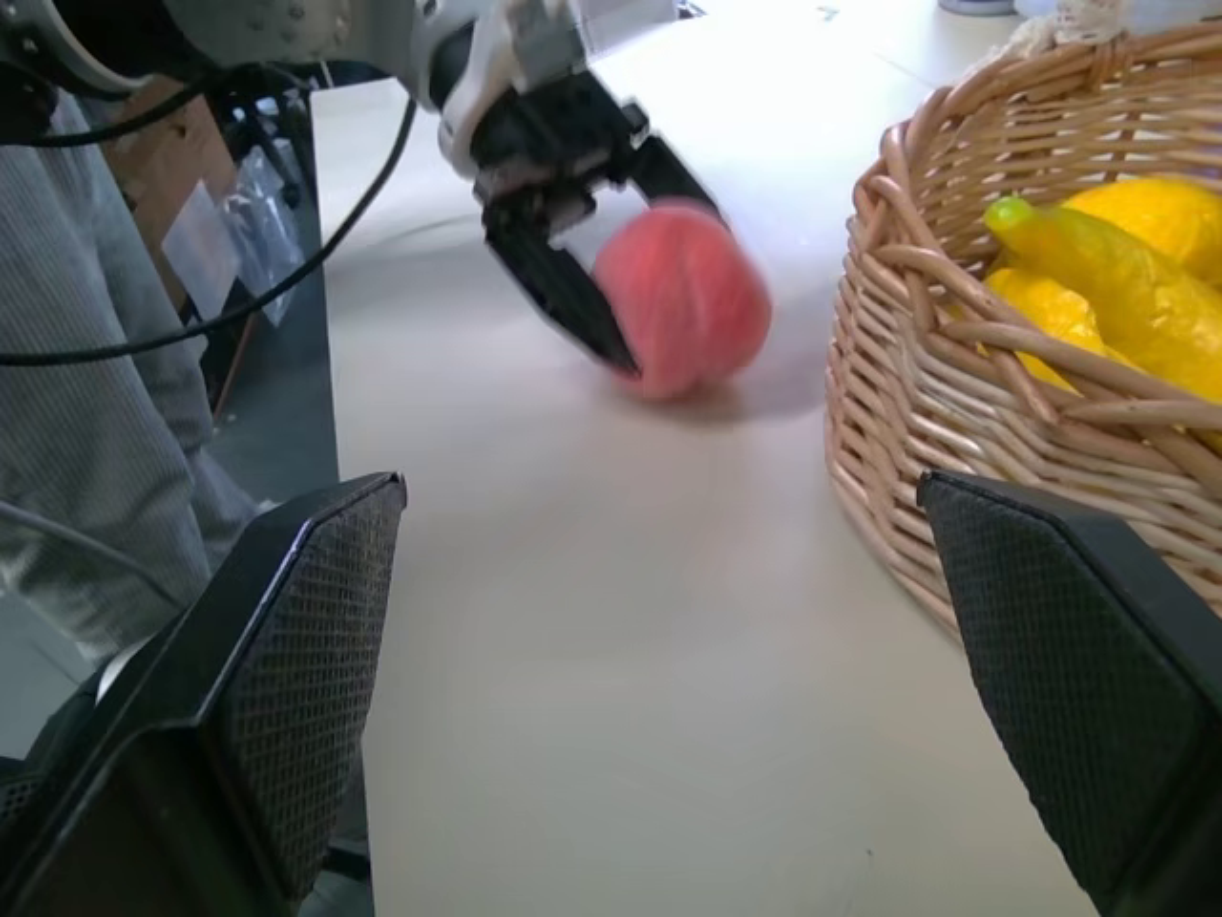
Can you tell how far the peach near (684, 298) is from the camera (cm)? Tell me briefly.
The distance between the lens and the peach near (684, 298) is 24.7 centimetres.
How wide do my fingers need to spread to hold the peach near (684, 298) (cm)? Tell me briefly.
The true width of the peach near (684, 298) is 5.0 centimetres.
